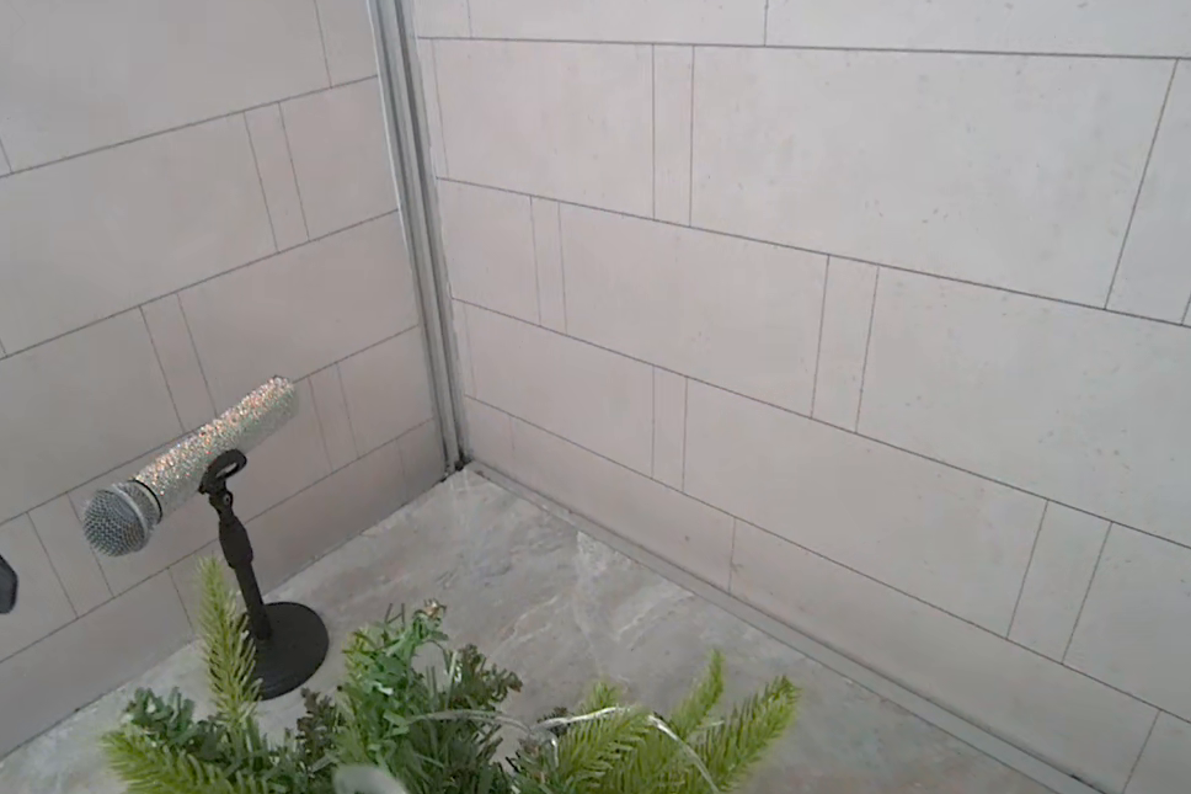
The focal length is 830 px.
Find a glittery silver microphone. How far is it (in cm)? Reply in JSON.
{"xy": [123, 512], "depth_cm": 61.4}
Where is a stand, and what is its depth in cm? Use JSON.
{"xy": [288, 630], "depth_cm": 82.8}
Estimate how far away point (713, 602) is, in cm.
79.8
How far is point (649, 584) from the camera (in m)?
0.839
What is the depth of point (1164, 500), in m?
0.511
